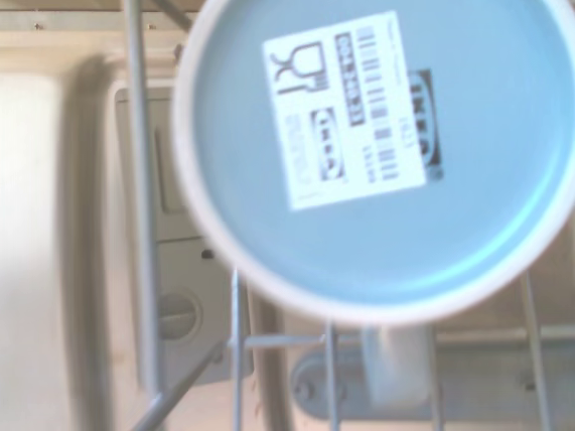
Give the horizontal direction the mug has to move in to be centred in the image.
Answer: left
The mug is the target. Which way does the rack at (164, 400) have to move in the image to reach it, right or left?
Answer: right
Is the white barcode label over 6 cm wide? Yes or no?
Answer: No.
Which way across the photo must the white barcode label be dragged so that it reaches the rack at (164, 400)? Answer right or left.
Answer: left
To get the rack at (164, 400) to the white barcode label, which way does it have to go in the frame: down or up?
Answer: up
